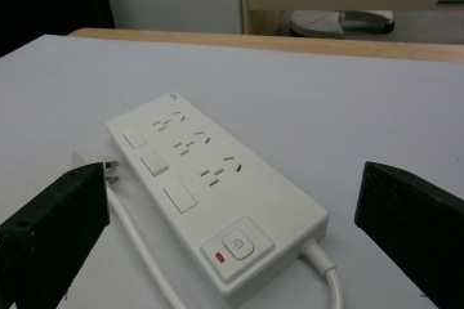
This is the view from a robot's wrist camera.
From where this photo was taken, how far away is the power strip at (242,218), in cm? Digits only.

18.2

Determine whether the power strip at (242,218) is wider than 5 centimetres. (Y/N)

Y

